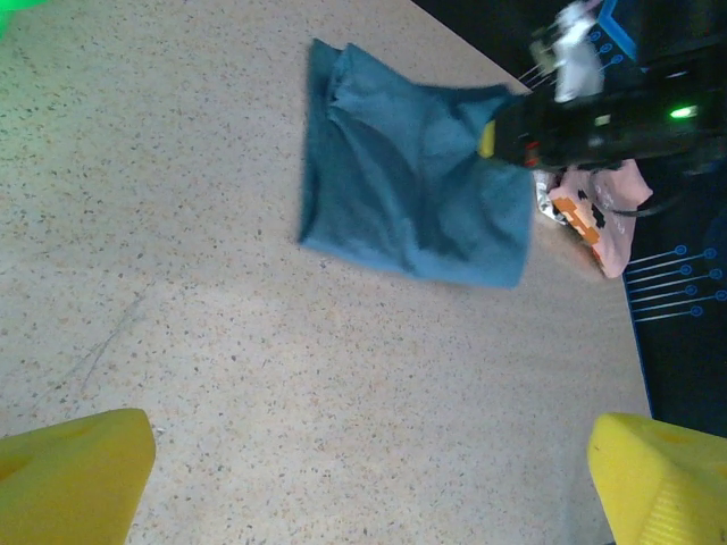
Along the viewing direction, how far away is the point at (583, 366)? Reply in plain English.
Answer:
In camera coordinates, the point at (583, 366) has a depth of 628 mm.
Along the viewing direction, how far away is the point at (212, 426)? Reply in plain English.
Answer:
In camera coordinates, the point at (212, 426) has a depth of 302 mm.
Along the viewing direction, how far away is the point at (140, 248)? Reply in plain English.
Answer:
In camera coordinates, the point at (140, 248) has a depth of 304 mm.
